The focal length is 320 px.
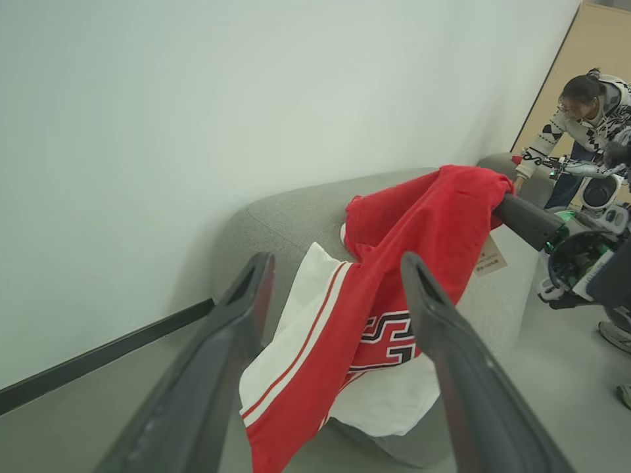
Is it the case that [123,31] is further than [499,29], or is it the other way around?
[499,29]

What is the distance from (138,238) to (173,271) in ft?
0.385

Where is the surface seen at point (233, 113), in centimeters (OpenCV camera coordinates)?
(-14.4, -21.9, 58.2)

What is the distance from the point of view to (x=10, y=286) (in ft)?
1.438

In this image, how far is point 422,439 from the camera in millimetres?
452

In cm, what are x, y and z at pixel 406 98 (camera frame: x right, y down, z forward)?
(29.8, -44.7, 102.3)

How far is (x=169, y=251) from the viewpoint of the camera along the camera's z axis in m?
0.621

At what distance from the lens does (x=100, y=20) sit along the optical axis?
383 mm

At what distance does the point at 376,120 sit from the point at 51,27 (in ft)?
2.525

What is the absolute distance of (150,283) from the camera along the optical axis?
0.621 meters

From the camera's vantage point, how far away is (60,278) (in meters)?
0.486

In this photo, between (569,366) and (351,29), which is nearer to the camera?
(351,29)

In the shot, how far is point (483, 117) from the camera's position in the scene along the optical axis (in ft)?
6.208

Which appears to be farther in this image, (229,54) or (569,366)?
(569,366)

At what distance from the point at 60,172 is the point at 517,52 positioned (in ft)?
7.212

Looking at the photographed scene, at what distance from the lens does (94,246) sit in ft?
1.658

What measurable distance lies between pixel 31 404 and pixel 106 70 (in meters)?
0.542
